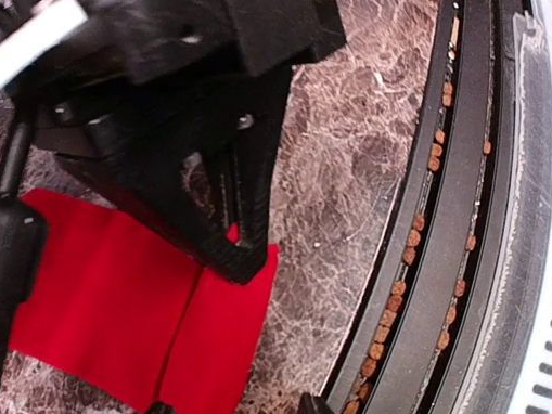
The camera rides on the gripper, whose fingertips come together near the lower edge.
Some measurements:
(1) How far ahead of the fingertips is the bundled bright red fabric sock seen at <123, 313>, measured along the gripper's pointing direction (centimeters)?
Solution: 6.3
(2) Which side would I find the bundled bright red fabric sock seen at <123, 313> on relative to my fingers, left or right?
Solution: left
